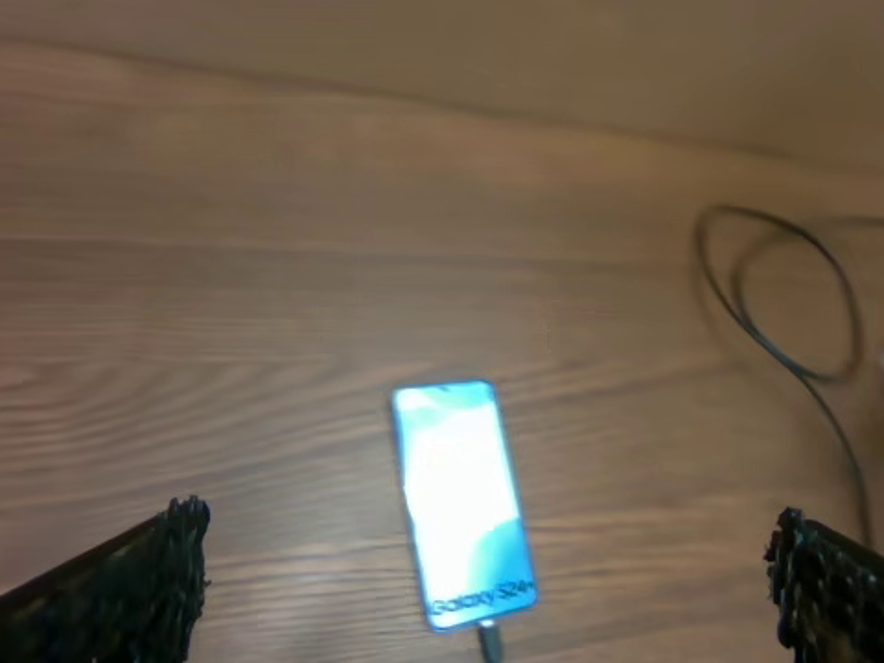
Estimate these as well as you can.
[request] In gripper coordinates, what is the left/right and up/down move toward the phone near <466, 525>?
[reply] 0.7 inches to the left, 8.5 inches down
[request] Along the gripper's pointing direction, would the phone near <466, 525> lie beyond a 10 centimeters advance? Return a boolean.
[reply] True
